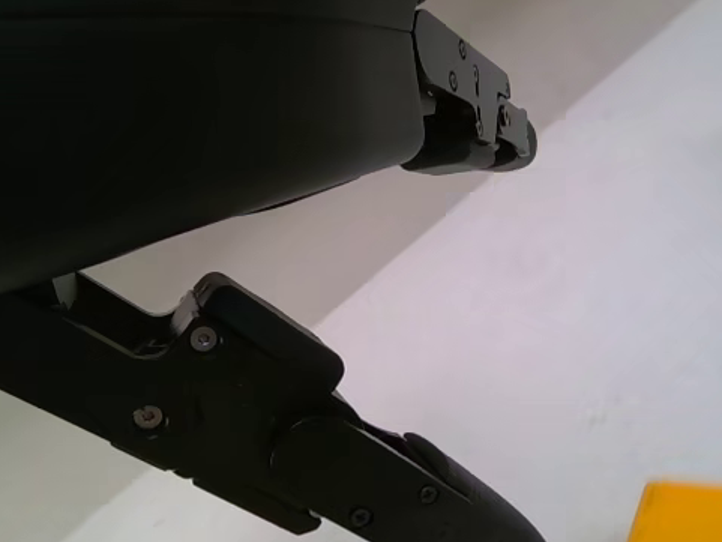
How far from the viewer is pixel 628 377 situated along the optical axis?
1.044 ft

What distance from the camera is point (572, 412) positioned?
1.065 feet

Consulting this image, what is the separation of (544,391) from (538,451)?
1.74 inches

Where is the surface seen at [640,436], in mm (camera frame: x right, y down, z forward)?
(137, 81, 284)

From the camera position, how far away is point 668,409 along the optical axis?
28.4cm

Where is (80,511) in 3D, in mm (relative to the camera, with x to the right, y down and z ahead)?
(-320, 274, 667)

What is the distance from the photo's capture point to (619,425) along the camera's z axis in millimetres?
297

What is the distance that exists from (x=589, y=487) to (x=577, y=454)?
23 millimetres

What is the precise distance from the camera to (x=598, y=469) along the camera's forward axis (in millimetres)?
284

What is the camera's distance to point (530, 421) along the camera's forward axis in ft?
1.113

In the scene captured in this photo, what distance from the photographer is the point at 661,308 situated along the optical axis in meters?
0.339

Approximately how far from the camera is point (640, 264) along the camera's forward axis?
1.238 ft

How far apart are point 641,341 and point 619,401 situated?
43 millimetres

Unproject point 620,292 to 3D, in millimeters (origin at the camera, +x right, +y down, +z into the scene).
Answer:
(166, 14, 372)

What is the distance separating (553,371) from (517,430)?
45 mm

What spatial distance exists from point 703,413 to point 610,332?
8.9 centimetres

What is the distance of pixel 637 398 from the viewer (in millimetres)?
303
